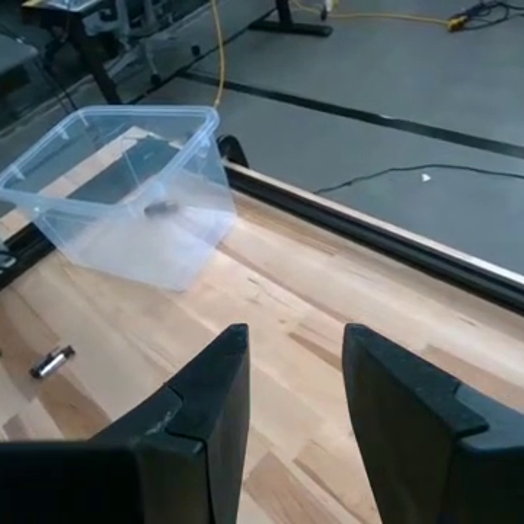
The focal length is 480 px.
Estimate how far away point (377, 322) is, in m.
0.463
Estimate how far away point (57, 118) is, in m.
3.380
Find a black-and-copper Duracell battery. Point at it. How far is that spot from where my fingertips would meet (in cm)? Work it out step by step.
Where the fingertips would meet: pixel (303, 343), depth ≈ 10.9 cm
Black-and-copper Duracell battery: pixel (60, 355), depth ≈ 54.4 cm
Ahead = object depth - fingertip depth = 54.4 - 10.9 = 43.5 cm
Right of the fingertips ≈ -23.8 cm
Down from the fingertips ≈ 8.8 cm
Total distance = √(ahead² + right² + down²) = √(43.5² + (-23.8)² + 8.8²) = 50.4 cm
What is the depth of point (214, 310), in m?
0.532
